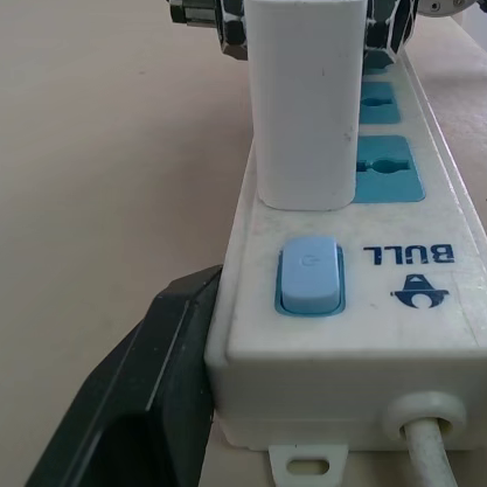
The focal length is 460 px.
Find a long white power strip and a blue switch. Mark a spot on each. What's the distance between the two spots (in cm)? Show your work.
Long white power strip: pixel (425, 340), depth ~ 7.9 cm
Blue switch: pixel (311, 285), depth ~ 8.4 cm
Difference across the image ~ 2.2 cm
Depth difference = 8.4 - 7.9 = 0.5 cm
Total distance = sqrt(difference across the image**2 + depth difference**2) = sqrt(2.2**2 + 0.5**2) = 2.3 cm
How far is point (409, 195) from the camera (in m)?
0.111
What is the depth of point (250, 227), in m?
0.105
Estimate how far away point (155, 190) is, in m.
0.170
